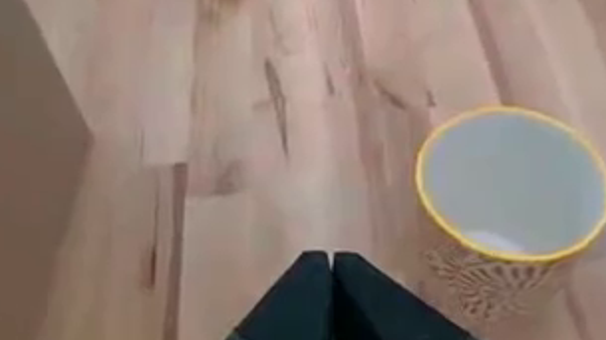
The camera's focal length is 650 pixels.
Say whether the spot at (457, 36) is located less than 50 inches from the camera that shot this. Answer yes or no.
Yes
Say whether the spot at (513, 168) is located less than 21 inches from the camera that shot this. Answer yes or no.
Yes
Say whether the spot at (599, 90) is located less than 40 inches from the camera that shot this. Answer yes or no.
Yes
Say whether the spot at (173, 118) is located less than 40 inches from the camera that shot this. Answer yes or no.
Yes
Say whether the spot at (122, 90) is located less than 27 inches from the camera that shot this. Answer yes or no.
Yes
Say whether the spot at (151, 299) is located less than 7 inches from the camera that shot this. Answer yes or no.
No
